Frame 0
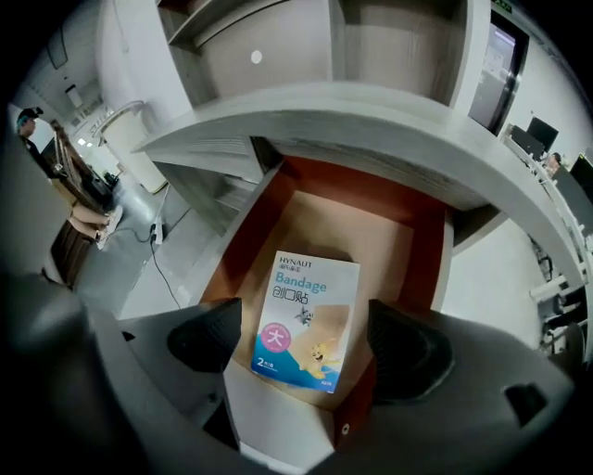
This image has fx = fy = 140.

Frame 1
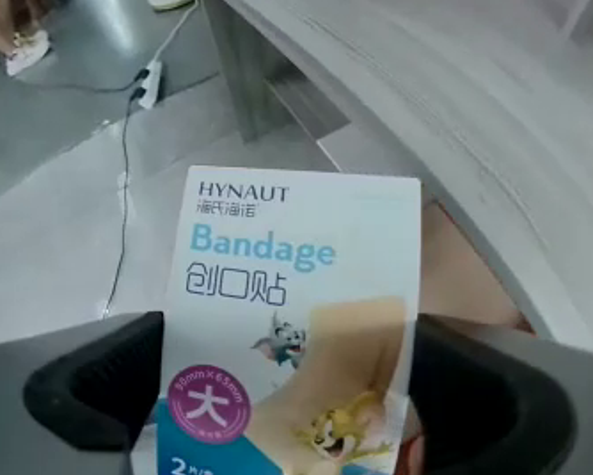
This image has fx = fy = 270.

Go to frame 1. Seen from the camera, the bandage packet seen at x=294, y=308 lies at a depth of 3.1 inches.
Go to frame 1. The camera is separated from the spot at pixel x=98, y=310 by 34.8 inches.
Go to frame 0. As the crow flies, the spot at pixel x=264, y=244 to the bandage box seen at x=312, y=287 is 3.1 inches.
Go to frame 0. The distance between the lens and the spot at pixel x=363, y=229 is 6.0 inches.
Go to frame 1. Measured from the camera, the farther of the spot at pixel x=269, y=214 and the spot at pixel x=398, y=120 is the spot at pixel x=398, y=120.
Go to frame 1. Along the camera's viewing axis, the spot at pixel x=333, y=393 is 3.1 inches out.
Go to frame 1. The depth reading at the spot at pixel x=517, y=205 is 4.9 inches.
